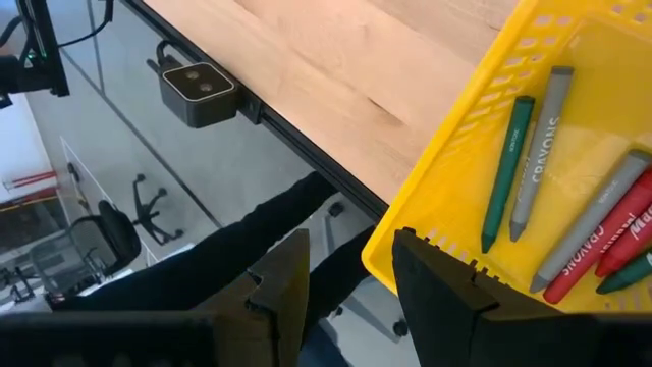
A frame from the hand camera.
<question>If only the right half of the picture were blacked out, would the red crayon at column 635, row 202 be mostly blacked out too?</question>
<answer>yes</answer>
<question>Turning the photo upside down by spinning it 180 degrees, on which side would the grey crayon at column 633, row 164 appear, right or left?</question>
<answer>left</answer>
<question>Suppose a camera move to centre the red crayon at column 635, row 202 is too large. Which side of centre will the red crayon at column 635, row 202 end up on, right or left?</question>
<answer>left</answer>
